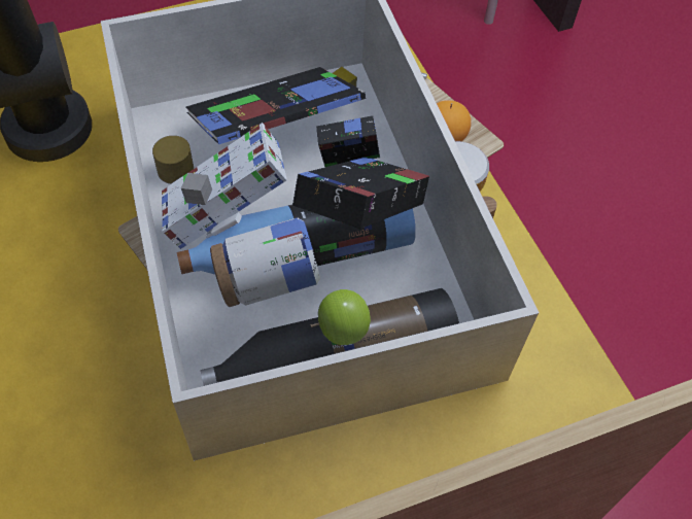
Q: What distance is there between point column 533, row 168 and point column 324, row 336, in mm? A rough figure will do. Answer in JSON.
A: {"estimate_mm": 1351}
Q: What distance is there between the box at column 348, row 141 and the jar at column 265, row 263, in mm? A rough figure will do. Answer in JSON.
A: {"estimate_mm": 230}
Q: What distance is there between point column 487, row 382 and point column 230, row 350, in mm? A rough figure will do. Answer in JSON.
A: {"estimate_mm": 326}
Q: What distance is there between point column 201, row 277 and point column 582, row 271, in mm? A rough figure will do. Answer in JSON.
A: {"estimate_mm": 1169}
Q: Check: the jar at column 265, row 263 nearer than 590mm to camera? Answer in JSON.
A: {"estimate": false}
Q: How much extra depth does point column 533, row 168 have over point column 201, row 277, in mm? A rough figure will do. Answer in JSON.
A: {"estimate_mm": 1062}
